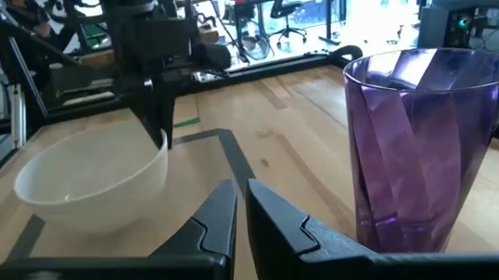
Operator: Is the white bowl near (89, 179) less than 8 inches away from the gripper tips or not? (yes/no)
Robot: No.
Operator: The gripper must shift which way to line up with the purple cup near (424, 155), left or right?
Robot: Right.
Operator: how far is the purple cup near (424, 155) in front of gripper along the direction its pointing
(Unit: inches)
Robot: 2.5 inches.
